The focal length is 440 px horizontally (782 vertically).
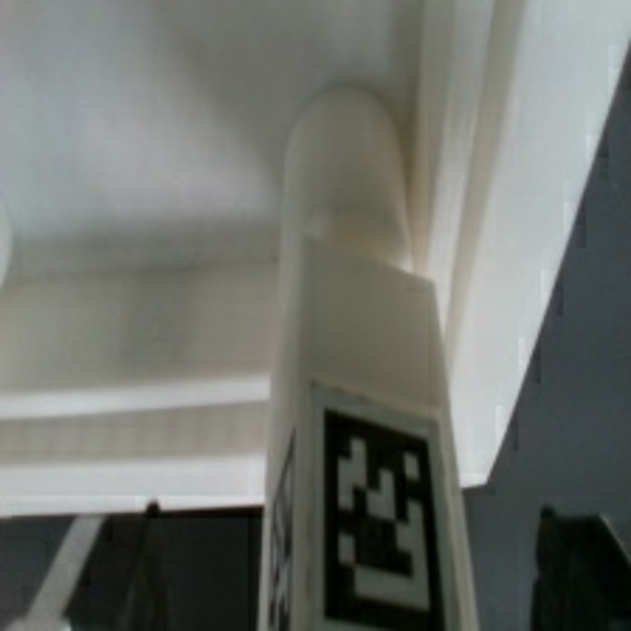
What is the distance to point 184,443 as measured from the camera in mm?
144

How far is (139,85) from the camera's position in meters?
0.111

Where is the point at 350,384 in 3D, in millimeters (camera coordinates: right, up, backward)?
(5, -7, -78)

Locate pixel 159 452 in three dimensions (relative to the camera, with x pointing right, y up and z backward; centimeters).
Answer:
(-5.2, -2.6, -14.4)

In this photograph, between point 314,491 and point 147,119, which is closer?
point 314,491

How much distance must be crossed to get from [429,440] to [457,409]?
63mm

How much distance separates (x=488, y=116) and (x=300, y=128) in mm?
46

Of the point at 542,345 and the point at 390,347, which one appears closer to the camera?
the point at 390,347

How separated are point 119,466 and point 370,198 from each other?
9.9 cm

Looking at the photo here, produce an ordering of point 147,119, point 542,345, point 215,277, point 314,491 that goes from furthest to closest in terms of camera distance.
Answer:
point 542,345 > point 215,277 > point 147,119 > point 314,491

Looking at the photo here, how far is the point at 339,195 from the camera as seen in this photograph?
0.099 metres

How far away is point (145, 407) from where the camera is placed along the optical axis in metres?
0.128

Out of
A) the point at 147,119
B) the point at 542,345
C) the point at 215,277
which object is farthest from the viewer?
the point at 542,345

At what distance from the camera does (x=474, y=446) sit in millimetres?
146

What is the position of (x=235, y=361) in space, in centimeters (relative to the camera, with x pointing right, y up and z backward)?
(-2.4, -0.8, -12.5)

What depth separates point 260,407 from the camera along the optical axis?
14.5cm

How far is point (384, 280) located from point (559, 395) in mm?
132

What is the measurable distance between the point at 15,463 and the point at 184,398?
0.066m

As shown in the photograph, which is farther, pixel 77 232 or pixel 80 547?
pixel 77 232

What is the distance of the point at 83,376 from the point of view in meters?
0.127

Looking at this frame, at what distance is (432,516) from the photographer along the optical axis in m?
0.072

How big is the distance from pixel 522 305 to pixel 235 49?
80mm

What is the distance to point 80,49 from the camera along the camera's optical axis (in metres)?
0.108
